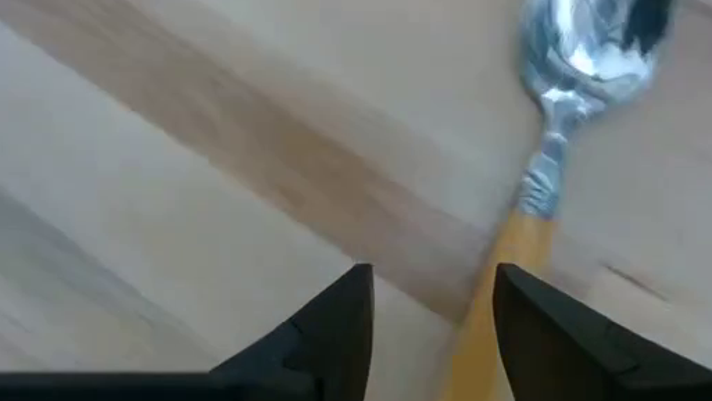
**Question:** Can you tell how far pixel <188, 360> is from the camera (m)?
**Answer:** 0.137 m

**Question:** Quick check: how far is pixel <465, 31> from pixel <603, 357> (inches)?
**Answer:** 4.8 in

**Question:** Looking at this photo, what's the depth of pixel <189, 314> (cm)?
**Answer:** 14.0 cm

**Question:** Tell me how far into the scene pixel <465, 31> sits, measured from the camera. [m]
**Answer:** 0.152 m

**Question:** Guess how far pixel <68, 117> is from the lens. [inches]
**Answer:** 6.4 in

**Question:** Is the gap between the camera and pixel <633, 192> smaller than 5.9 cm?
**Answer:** no

